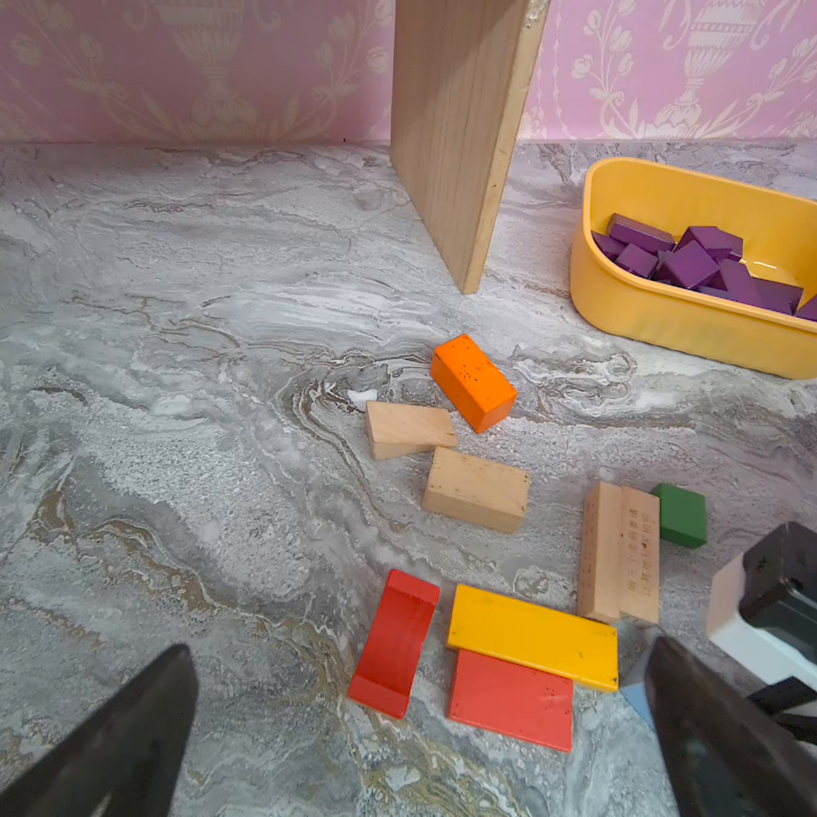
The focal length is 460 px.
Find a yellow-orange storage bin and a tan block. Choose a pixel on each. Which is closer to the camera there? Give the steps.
Yellow-orange storage bin: pixel (807, 248), depth ≈ 42.6 cm
Tan block: pixel (476, 491), depth ≈ 26.9 cm
Compare the depths: 26.9 < 42.6
Answer: tan block
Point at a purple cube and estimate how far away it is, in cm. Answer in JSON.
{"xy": [630, 231], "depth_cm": 43.1}
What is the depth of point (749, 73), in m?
0.572
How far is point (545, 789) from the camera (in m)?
0.222
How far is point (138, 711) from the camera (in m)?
0.077
